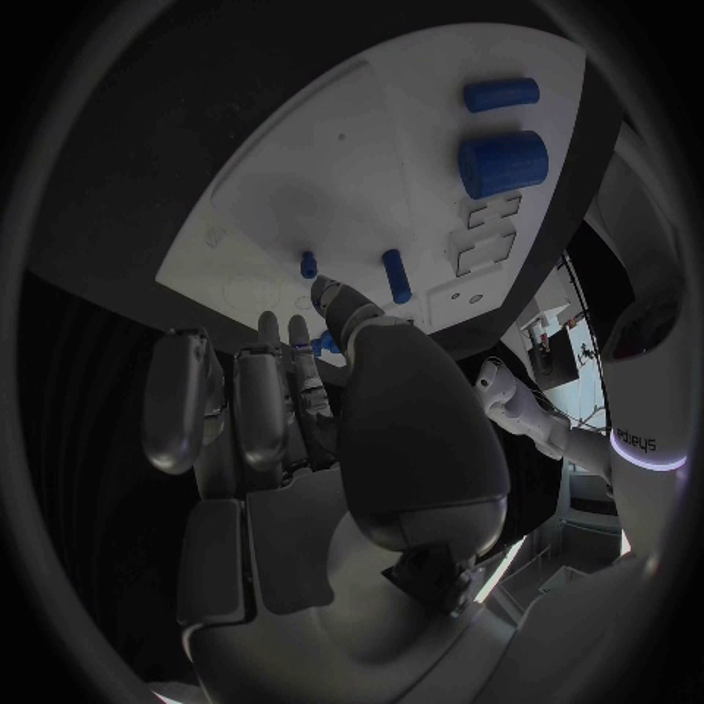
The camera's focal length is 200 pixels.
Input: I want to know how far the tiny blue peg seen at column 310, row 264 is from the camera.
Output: Close to 13.9 centimeters.
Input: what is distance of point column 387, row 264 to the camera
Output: I'd estimate 15.6 centimeters.
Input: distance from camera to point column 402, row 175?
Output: 10.3 centimeters, roughly.
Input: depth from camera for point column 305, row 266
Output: Its depth is about 13.9 centimeters.
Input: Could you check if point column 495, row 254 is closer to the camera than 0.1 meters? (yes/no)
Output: no
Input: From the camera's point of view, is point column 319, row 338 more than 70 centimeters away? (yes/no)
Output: no
